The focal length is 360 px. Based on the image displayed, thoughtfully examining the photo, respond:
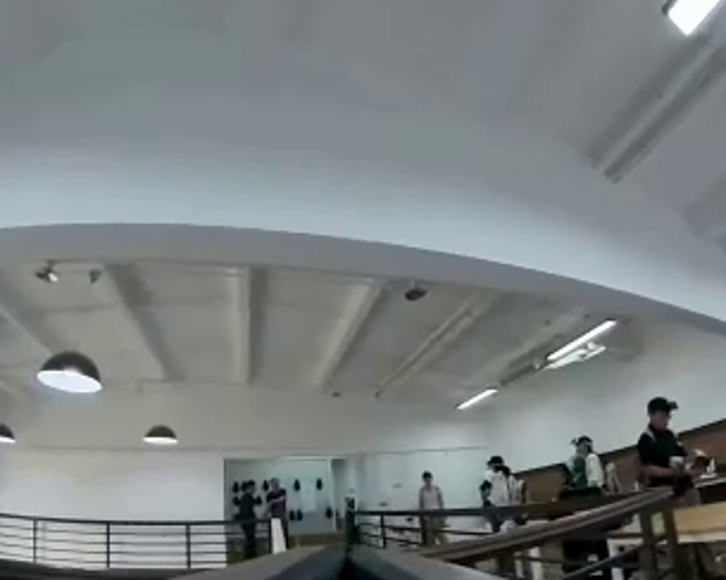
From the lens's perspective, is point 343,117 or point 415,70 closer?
point 343,117

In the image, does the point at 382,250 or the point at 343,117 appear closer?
the point at 382,250

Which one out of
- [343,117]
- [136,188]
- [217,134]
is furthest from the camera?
[343,117]

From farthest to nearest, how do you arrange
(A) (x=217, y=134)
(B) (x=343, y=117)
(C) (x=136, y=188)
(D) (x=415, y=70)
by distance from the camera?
(D) (x=415, y=70)
(B) (x=343, y=117)
(A) (x=217, y=134)
(C) (x=136, y=188)

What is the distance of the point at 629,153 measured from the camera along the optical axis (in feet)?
8.799

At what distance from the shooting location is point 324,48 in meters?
2.266

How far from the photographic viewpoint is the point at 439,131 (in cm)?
226.4

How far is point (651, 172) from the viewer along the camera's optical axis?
287.8 centimetres

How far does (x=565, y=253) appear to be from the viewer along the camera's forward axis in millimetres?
1990

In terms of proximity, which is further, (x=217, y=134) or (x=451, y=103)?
(x=451, y=103)

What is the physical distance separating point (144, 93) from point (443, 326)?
14.741ft

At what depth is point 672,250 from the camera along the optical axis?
267.2 cm

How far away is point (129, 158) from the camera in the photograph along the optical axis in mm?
1491

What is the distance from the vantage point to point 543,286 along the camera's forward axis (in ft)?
6.356

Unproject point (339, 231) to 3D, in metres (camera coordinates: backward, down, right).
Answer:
(-1.539, -0.246, -0.099)

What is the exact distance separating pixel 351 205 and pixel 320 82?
1.124 meters

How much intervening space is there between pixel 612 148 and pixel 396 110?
1937 mm

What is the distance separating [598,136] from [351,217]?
2.540 m

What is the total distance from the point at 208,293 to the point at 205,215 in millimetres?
3364

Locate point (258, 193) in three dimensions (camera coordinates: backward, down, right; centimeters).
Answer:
(-153.9, -42.3, -44.2)

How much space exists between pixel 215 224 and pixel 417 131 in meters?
1.392

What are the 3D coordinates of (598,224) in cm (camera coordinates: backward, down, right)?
(-233.6, -51.5, 163.4)

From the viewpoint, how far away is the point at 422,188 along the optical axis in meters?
1.874
